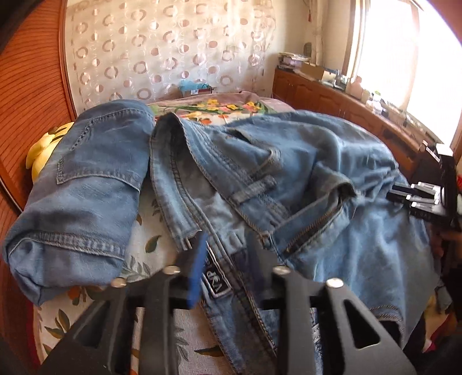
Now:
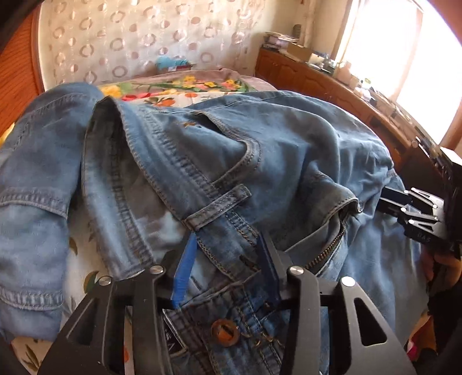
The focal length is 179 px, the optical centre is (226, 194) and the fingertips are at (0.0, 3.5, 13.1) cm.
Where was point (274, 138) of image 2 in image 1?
[290, 147]
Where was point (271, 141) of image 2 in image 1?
[288, 149]
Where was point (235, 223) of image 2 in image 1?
[265, 200]
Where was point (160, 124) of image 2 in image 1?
[207, 136]
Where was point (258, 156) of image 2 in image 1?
[279, 158]
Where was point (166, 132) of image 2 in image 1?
[212, 141]
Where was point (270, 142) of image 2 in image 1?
[288, 149]
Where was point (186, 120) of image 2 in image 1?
[225, 134]
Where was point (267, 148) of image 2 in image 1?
[285, 153]
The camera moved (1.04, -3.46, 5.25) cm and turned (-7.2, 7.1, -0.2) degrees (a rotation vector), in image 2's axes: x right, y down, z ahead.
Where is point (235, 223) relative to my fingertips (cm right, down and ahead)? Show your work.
Same point in image 1: (265, 200)
Lens distortion: small
Corrected for the turn = (265, 200) rotated by (7.2, -7.1, 0.2) degrees = (242, 178)
Shift in y = 178 − 223 = -45 px
Pixels from centre = 178 − 194 = -16 px
Depth = (focal length × move down − pixels from centre × move ahead) / shift = (179 × (-3.46) − (-16) × 5.25) / (-45) = (-619.34 − (-84)) / (-45) = -535.34 / (-45) = 11.9 cm
Right of the camera = (x − centre x) × depth / focal length = (235 − 226) × 11.9 / 179 = 0.6 cm
Down from the camera = (y − centre y) × depth / focal length = (223 − 194) × 11.9 / 179 = 1.9 cm
Offset = (right, down, depth) − fingertips = (0.6, 1.9, 11.9) − (0.0, 3.5, 13.1) = (0.6, -1.6, -1.2) cm
If I closed now, would that point be between the fingertips? maybe
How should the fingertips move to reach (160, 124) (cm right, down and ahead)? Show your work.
Same point in image 1: (207, 136)
Lens distortion: too large to triangulate
Depth ≈ 13.8 cm
Right of the camera ≈ -5.7 cm
Down from the camera ≈ -6.0 cm
Offset = (right, down, depth) − fingertips = (-5.7, -6.0, 13.8) − (0.0, 3.5, 13.1) = (-5.7, -9.5, 0.7) cm
If I closed now, would that point be between the fingertips? no
